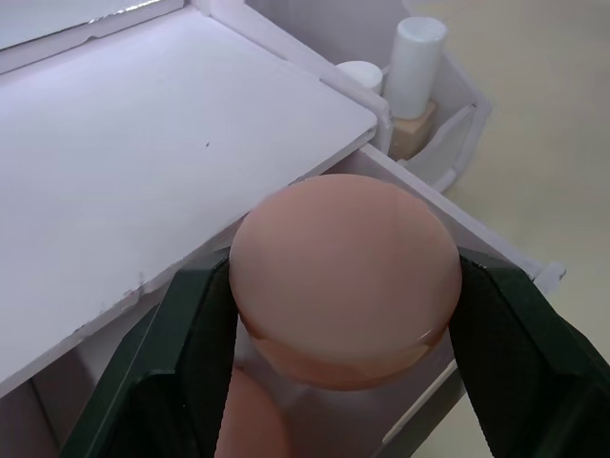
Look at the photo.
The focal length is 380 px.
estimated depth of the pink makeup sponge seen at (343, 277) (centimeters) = 8.4
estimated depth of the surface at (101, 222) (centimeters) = 11.5
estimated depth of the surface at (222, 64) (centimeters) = 16.4
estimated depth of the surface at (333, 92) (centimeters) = 15.1
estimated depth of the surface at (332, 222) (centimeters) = 9.4
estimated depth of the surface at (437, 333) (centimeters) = 7.7
